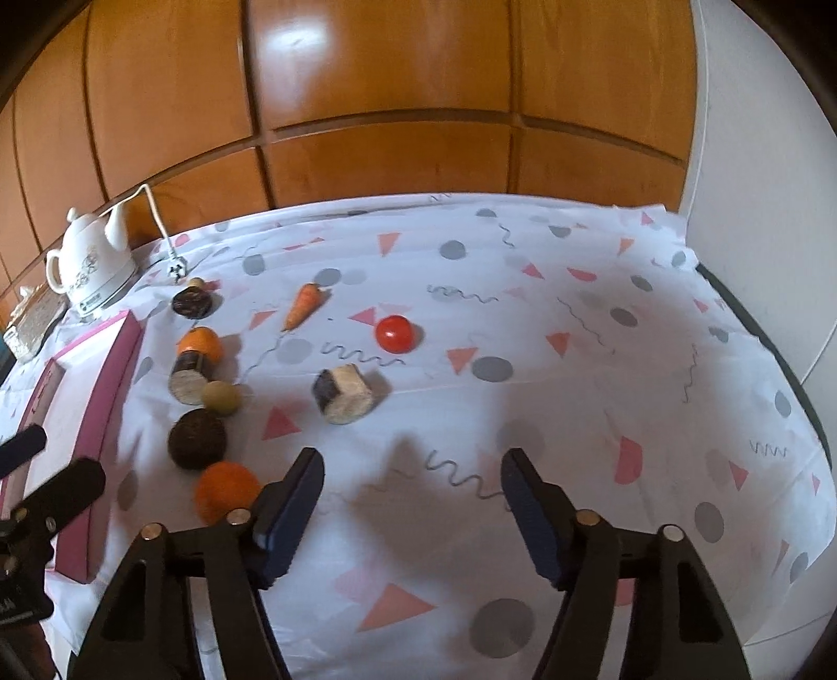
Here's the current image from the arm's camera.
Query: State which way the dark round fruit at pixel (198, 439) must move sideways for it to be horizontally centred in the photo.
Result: right
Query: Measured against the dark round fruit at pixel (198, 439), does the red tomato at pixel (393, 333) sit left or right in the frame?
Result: right
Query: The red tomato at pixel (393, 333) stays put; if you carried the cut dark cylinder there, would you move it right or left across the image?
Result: right
